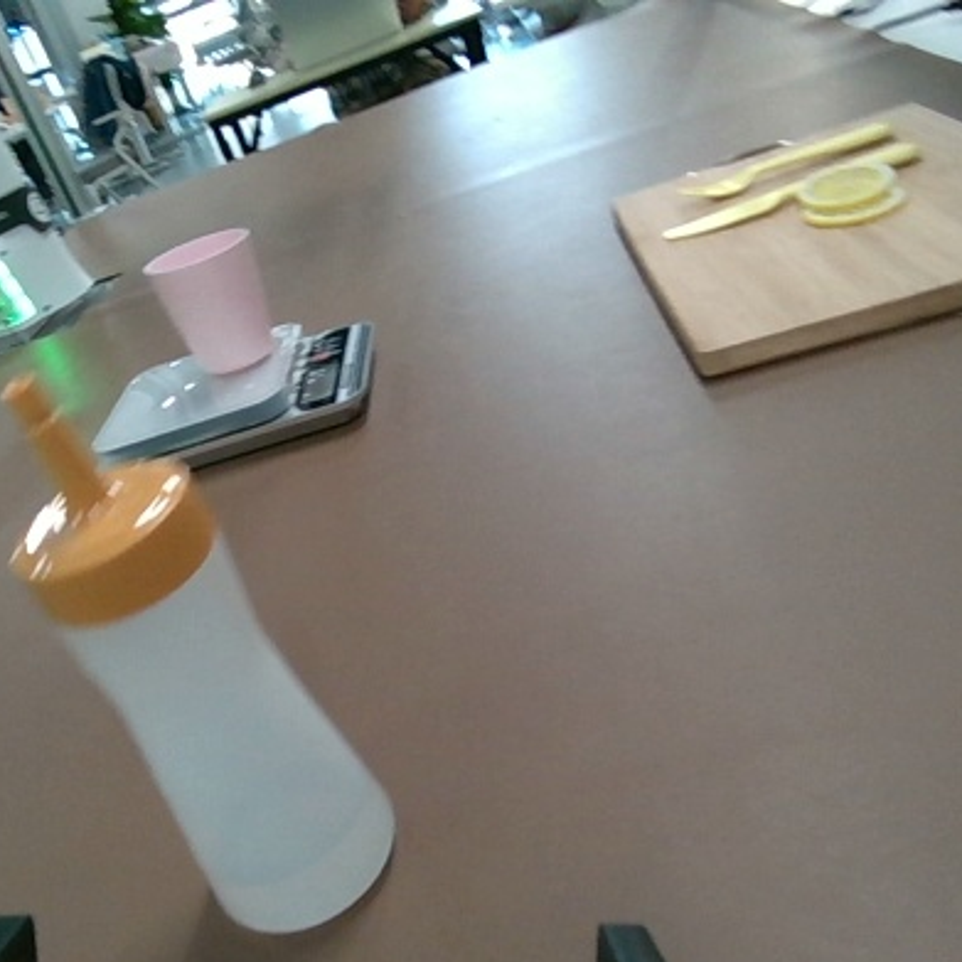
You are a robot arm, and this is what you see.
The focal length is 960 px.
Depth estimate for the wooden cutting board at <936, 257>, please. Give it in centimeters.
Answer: About 52.6 cm.
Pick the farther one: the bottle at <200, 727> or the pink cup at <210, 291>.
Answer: The pink cup.
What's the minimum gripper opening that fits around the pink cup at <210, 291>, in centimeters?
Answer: About 6.7 cm.
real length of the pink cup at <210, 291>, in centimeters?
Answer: About 9.9 cm.
